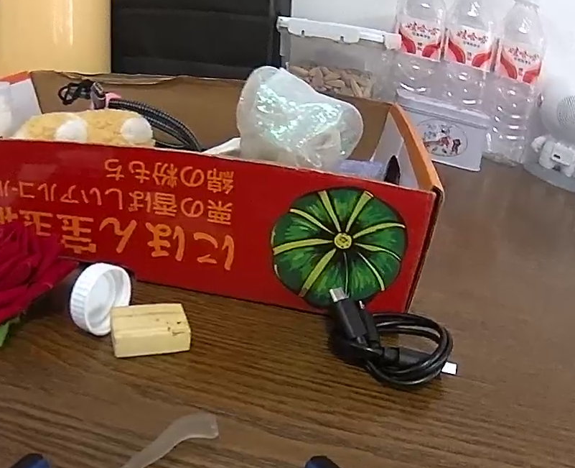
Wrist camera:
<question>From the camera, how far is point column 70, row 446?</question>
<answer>15.7 centimeters</answer>
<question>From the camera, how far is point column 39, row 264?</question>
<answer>21.1 centimeters</answer>
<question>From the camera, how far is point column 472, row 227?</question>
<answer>40.1 centimeters</answer>
